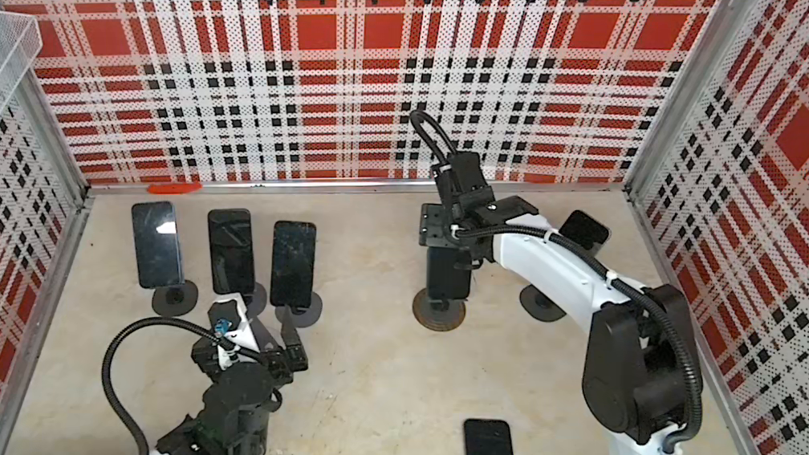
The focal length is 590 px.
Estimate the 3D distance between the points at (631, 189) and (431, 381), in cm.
64.8
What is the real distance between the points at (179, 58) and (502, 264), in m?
0.69
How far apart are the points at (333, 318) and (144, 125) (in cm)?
54.2
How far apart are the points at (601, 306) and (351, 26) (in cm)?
65.9
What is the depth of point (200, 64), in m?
1.06
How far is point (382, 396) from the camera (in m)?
0.94
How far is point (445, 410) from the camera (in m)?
0.92
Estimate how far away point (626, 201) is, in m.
1.23
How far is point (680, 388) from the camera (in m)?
0.55
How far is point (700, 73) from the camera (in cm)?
102.4
